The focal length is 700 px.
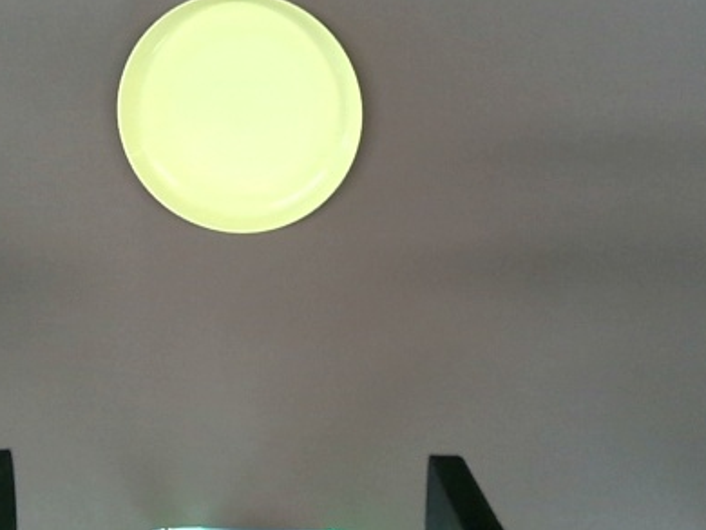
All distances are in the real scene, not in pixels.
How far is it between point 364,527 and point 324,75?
440 mm

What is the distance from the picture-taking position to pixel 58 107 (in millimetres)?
520

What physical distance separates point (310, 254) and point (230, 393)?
0.154 m

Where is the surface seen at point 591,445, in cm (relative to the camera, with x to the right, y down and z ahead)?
(21.5, 16.5, 68.1)

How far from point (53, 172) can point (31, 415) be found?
0.786 feet

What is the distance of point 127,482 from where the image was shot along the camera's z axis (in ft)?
2.191

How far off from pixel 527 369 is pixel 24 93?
1.585ft

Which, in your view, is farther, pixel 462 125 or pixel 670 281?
pixel 670 281

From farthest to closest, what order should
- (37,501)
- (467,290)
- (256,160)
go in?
(37,501) → (467,290) → (256,160)

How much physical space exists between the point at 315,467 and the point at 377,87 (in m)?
0.359

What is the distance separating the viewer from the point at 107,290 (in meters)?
0.586

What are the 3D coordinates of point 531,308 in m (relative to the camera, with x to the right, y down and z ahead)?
(0.149, 0.036, 0.619)

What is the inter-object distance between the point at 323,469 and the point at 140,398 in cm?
18.4

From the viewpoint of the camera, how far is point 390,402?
648 millimetres

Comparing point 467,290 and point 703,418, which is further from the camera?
point 703,418

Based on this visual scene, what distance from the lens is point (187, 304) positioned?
23.47 inches

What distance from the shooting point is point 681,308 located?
628 mm

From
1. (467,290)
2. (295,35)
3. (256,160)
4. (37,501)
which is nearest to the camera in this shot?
(295,35)

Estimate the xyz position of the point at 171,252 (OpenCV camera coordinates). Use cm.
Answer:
(-15.3, -1.1, 57.6)

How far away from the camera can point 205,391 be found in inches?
24.88

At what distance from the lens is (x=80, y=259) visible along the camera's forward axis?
0.572 m

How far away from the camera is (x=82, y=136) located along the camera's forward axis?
53.1 cm

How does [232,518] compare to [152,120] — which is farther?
[232,518]
